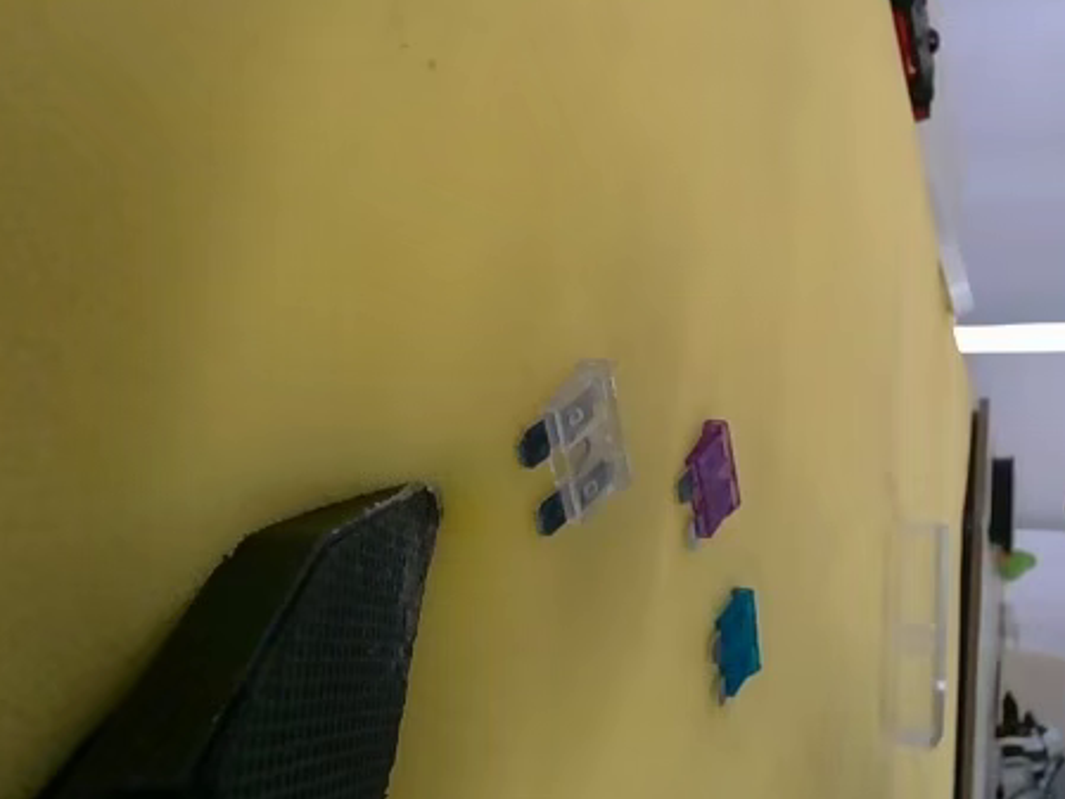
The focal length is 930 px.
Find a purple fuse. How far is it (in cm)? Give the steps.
Pixel: (712, 480)
Opposite edges: (709, 420), (709, 537)
Size in the image = 537 - 420 = 117 px
Real size: about 2.2 cm
Depth = focal length * real size / size in the image = 930 * 2.2 / 117 = 17.5 cm
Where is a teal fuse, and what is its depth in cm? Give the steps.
Pixel: (738, 643)
Opposite edges: (737, 589), (737, 695)
Size in the image = 695 - 589 = 106 px
Real size: about 2.3 cm
Depth = focal length * real size / size in the image = 930 * 2.3 / 106 = 20.2 cm
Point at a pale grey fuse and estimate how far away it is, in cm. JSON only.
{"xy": [575, 439], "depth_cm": 12.9}
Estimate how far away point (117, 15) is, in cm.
7.0
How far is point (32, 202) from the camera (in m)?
0.065
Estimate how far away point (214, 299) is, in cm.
7.7
